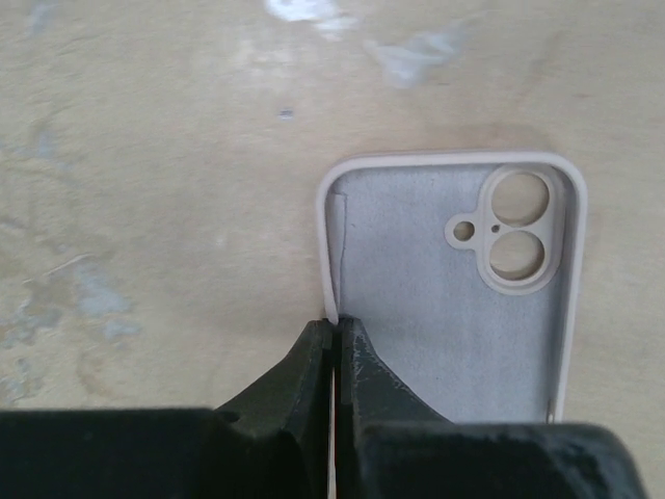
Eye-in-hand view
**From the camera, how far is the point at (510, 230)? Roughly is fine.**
13 cm

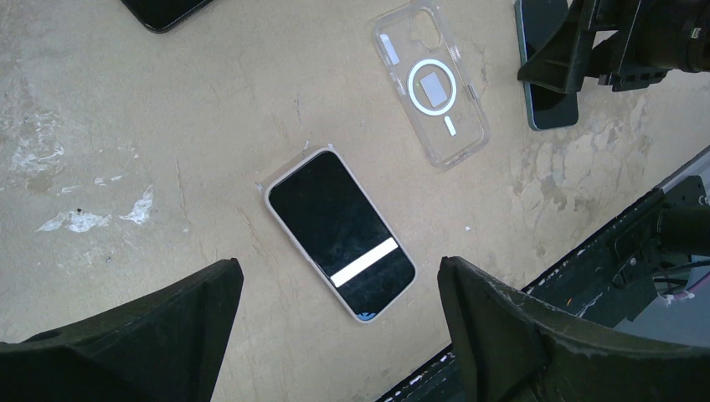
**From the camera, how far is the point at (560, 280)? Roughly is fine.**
42 cm

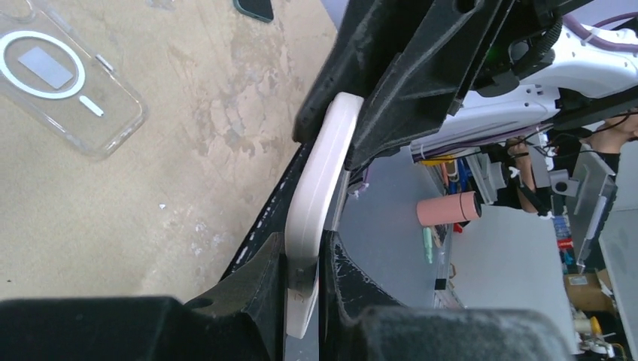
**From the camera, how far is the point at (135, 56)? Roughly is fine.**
32 cm

